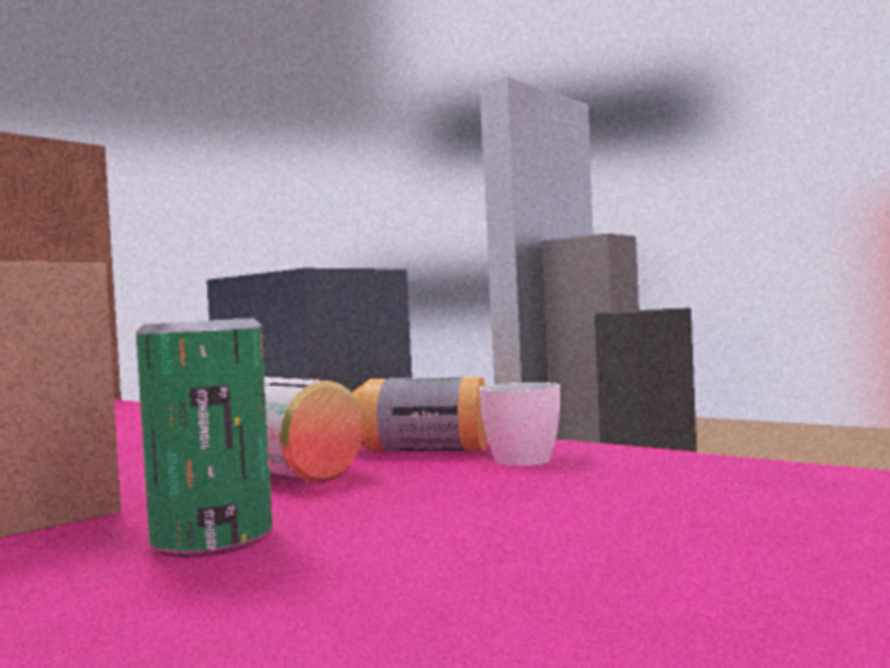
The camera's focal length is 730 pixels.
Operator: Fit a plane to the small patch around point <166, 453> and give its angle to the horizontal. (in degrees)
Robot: 90 deg
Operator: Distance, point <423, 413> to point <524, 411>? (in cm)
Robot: 9.6 cm
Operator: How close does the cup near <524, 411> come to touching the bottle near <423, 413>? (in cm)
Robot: 0.7 cm
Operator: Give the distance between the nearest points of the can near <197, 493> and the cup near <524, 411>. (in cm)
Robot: 19.3 cm
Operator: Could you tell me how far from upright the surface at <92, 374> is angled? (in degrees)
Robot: 0 deg
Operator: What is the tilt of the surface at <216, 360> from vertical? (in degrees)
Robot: 0 deg
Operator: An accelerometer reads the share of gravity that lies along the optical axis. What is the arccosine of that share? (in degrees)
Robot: 88 deg
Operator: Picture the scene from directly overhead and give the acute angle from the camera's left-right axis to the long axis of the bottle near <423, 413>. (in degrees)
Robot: 12 deg
